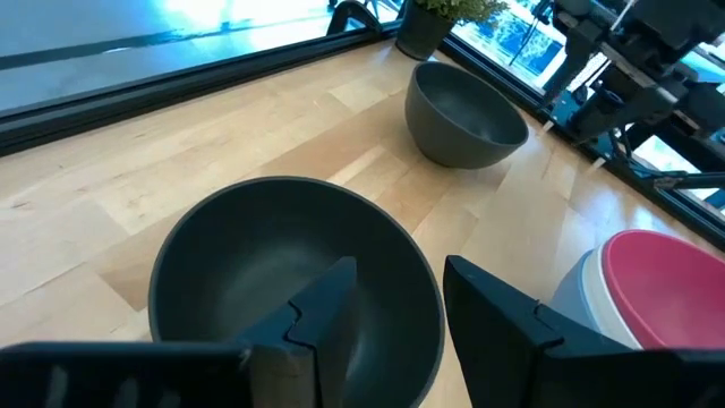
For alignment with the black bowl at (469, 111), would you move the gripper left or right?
right
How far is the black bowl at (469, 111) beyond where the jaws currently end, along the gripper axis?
40.9 cm
